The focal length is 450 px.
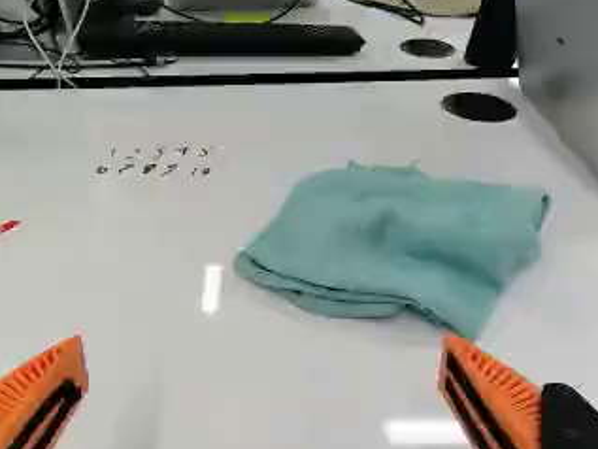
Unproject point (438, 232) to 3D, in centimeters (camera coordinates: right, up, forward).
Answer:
(9.4, -0.6, 31.6)

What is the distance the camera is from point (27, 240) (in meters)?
0.344

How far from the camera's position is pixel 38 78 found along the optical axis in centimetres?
61.1

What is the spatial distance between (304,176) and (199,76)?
294 millimetres

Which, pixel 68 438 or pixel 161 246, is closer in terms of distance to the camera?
pixel 68 438

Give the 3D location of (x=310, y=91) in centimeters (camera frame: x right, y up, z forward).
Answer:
(1.4, 18.0, 62.4)

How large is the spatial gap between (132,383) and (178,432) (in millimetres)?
43

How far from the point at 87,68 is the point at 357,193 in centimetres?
49.4

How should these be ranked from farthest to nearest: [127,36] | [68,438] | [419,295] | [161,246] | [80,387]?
[127,36] → [161,246] → [419,295] → [68,438] → [80,387]

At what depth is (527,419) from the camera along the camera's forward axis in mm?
131

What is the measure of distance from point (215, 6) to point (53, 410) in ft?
3.047

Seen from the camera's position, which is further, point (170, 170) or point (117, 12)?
point (117, 12)

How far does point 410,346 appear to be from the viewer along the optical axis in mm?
288

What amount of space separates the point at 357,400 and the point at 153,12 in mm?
886

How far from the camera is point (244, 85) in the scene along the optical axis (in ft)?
2.073

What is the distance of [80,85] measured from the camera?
2.045 ft

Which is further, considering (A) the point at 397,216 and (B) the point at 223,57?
(B) the point at 223,57

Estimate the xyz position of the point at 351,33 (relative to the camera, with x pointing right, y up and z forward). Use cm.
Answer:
(8.3, 30.9, 75.5)

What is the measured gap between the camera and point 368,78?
68.3 cm

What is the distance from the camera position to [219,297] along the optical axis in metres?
0.309

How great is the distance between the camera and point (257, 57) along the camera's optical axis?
2.347 feet

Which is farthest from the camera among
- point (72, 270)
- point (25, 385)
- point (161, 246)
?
point (161, 246)

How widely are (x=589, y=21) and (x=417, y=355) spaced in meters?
0.336
